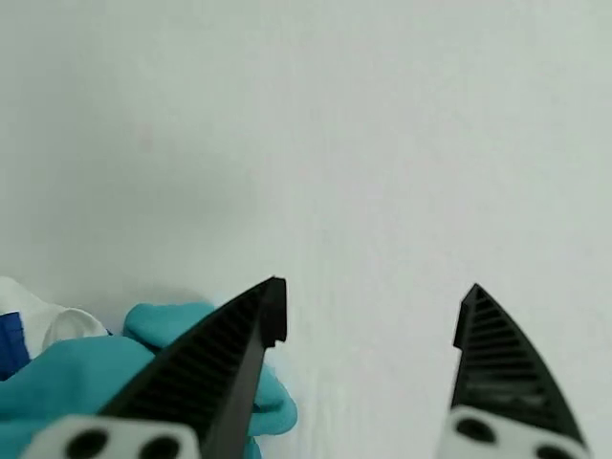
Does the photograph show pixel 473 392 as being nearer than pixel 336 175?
Yes

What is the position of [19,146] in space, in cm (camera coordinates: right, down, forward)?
(-20.5, -5.8, 30.9)

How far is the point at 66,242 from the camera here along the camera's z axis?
0.300m

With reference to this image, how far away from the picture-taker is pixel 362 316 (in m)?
0.263

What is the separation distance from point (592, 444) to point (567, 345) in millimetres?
55

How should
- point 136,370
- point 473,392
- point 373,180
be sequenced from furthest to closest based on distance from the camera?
point 373,180 → point 136,370 → point 473,392

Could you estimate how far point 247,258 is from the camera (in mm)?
277

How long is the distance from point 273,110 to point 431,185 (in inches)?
4.33

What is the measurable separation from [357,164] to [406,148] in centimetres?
3.1

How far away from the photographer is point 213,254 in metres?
0.281

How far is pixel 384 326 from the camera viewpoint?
0.854ft

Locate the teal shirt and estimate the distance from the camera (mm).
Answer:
(87,373), 203 mm

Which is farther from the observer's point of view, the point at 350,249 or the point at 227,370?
the point at 350,249

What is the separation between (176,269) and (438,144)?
184 millimetres

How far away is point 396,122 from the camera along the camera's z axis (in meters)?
0.264

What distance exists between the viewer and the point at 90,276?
0.969ft

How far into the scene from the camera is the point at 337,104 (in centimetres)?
27.1

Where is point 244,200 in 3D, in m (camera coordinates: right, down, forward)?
(-0.040, -0.018, 0.279)
